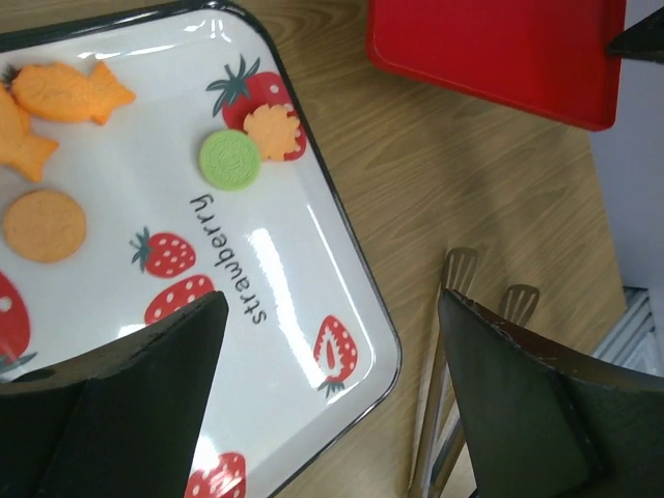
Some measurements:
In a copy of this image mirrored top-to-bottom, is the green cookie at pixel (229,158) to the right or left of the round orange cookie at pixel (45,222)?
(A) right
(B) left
(A)
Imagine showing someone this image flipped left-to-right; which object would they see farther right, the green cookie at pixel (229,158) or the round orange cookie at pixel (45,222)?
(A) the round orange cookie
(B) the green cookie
(A)
